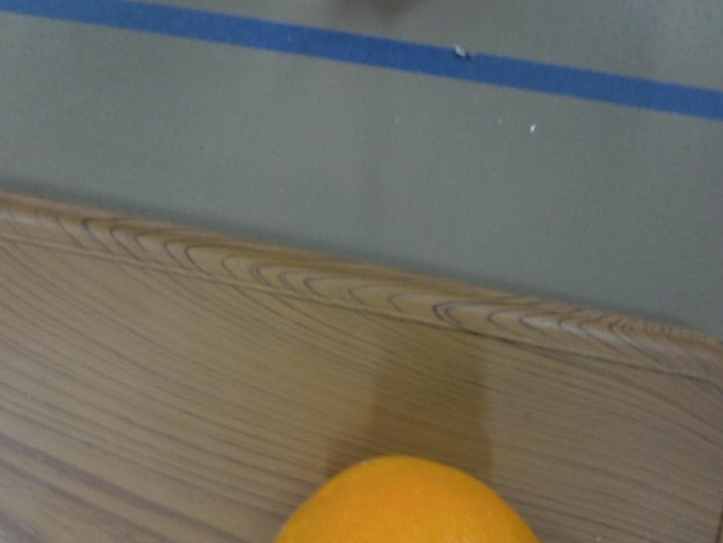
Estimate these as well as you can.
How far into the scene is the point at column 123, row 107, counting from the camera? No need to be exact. Roughly 19 centimetres from the viewpoint.
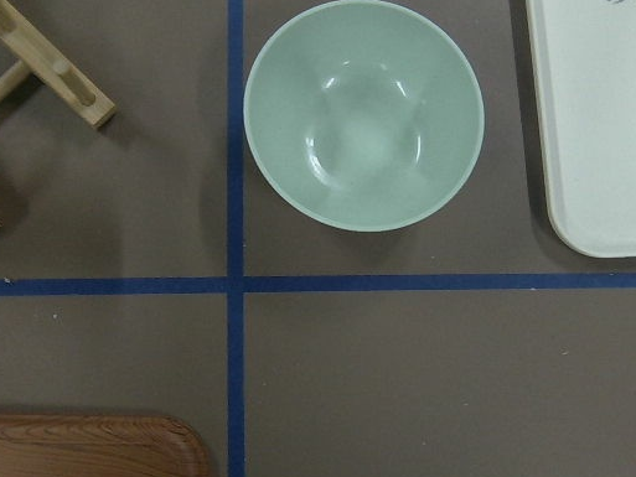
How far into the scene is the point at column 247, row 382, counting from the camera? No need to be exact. Roughly 35 centimetres from the viewpoint.
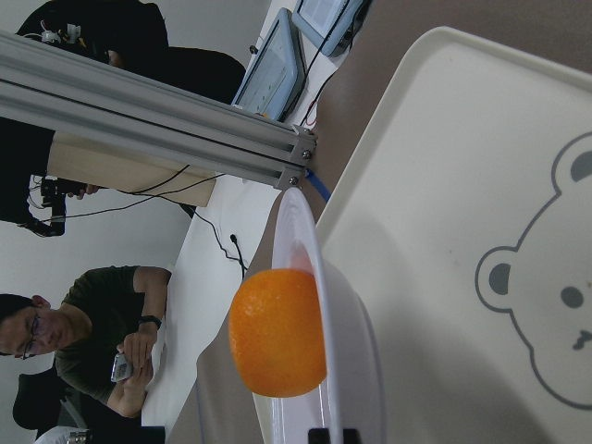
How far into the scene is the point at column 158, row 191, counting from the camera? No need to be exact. Roughly 114 centimetres from the viewpoint.
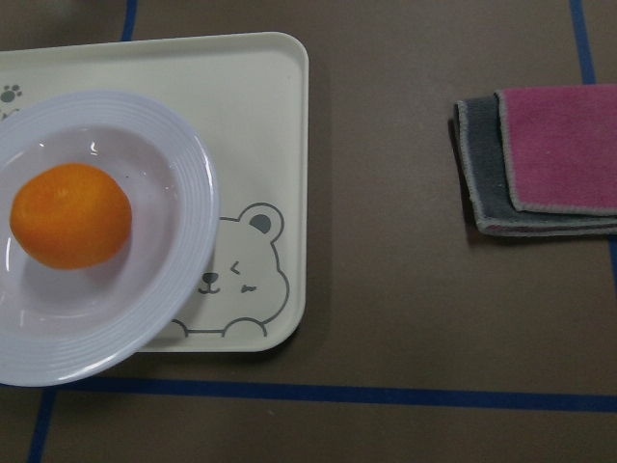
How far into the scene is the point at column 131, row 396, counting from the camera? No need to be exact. Roughly 30 centimetres from the viewpoint.
